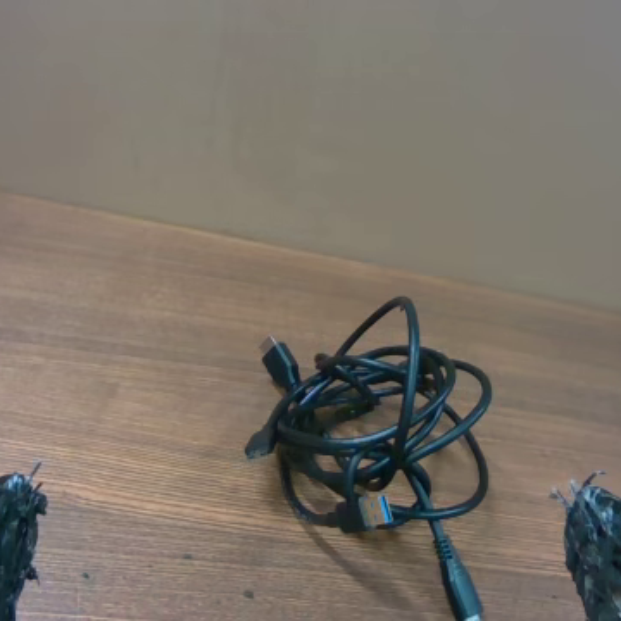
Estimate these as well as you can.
- How far do I shift left or right to line up with the connector at (280, 361), in centimetres?
- Left 2.1 centimetres.
- Along the line the hand is pointing, how far ahead of the fingertips does the connector at (280, 361) lie, in centimetres?
- Around 26.8 centimetres.
